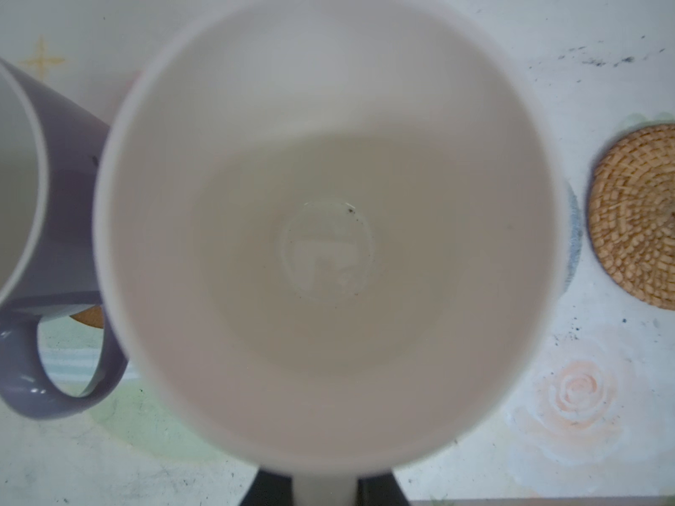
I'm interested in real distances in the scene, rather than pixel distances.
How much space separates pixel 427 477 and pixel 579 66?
259 millimetres

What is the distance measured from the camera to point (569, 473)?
0.601ft

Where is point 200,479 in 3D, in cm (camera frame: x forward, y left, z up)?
(17.2, 8.3, -12.8)

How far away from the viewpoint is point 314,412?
0.063 m

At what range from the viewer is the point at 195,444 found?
0.563ft

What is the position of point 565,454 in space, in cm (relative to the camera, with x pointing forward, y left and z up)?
(18.3, -13.8, -11.4)

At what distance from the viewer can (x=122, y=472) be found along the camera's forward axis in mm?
170

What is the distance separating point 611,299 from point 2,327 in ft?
0.948

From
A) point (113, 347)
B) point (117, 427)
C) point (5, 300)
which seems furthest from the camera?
point (117, 427)

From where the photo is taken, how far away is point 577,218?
0.586 feet

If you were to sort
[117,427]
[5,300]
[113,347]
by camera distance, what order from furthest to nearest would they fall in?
[117,427], [113,347], [5,300]

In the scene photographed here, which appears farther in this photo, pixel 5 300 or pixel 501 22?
pixel 501 22

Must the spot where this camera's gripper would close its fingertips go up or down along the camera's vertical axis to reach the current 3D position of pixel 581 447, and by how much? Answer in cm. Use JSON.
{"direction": "down", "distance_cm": 6.2}

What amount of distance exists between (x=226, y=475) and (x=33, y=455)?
0.117 metres

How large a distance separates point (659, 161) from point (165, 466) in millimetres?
347

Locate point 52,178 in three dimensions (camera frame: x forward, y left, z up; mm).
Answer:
(76, 81, 20)

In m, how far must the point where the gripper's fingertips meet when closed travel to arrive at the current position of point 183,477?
0.140

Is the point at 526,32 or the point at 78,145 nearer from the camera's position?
the point at 78,145

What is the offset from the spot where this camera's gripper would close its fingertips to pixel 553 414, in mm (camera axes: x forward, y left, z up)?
(87, -136, -44)

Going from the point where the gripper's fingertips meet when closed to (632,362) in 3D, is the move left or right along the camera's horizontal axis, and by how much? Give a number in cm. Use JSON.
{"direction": "right", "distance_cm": 18.6}

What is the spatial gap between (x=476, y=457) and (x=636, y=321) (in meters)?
0.126

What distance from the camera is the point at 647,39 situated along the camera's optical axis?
18.9 cm

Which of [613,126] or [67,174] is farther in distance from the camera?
[613,126]

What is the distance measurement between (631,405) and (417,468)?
136mm

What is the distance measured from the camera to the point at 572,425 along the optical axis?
18.4 centimetres

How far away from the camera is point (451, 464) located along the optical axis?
17.9cm

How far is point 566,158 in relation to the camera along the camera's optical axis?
0.607 feet
